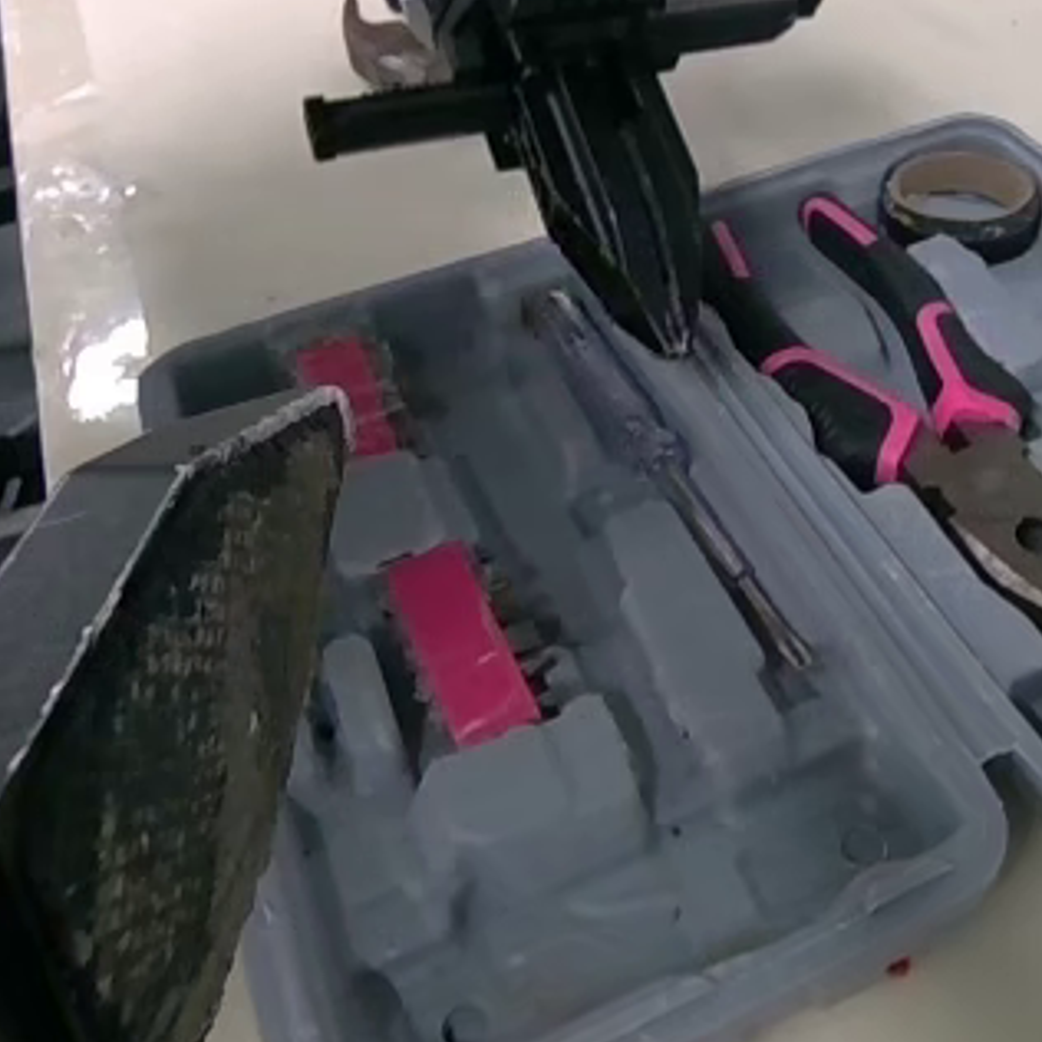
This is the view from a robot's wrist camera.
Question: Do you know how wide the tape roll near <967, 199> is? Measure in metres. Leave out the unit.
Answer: 0.041

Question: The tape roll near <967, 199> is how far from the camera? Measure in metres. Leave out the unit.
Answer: 0.348

